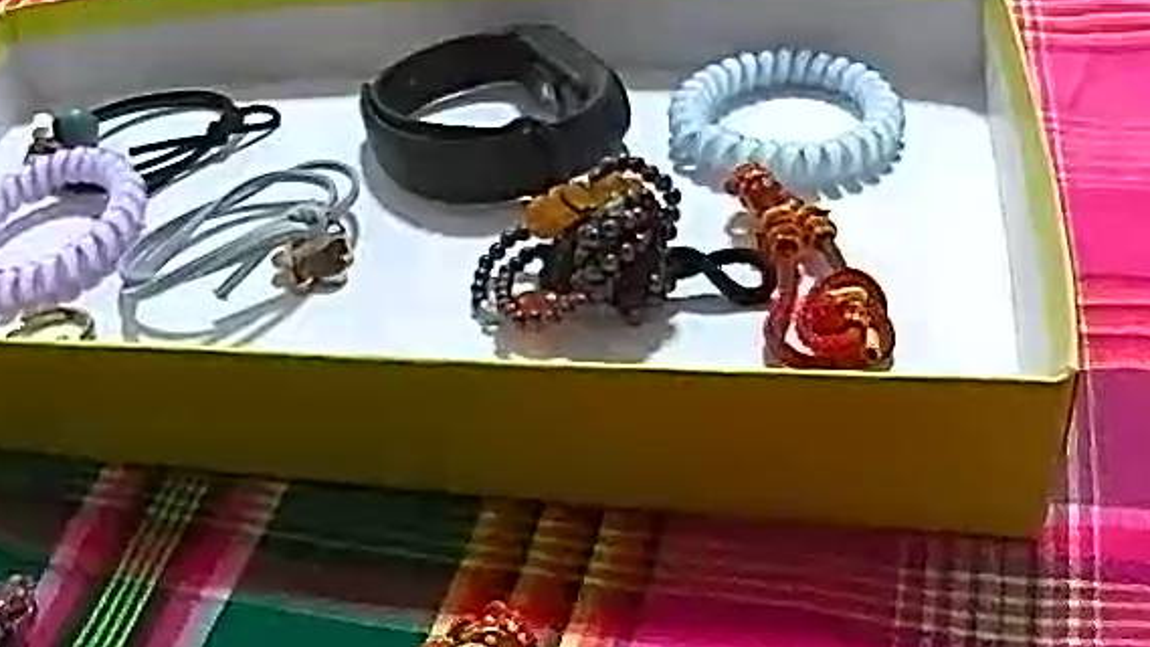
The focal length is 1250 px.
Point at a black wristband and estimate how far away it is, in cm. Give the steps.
Position in the image: (461, 162)
Edges: (370, 147), (621, 84)
Size in the image = sqrt((621 - 370)^2 + (147 - 84)^2) = 259 px
Physical size ≈ 5.6 cm
Depth = focal length * physical size / size in the image = 1250 * 5.6 / 259 = 27.0 cm
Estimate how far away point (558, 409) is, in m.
0.186
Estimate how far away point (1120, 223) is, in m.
0.225
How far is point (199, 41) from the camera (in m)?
0.333
